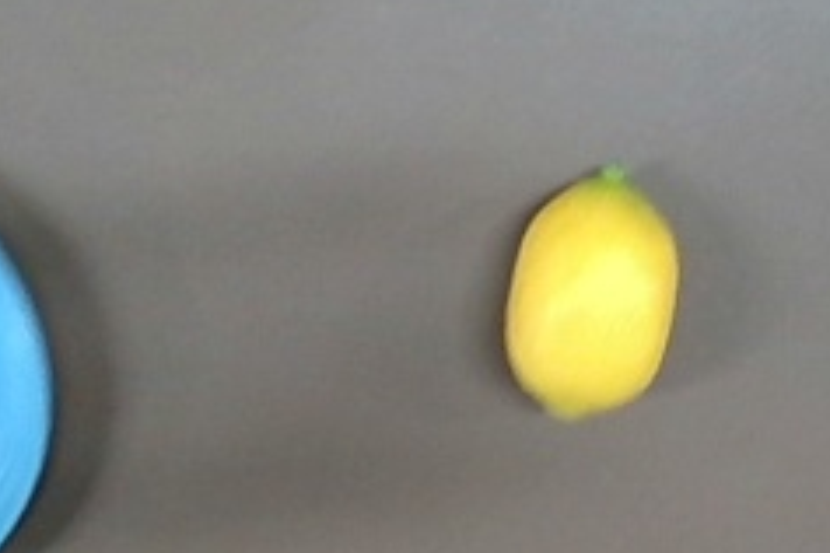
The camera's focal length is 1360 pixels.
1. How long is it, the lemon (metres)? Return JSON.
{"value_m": 0.095}
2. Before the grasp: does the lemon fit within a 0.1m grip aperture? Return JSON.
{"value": true}
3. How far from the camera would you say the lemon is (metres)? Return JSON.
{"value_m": 0.483}
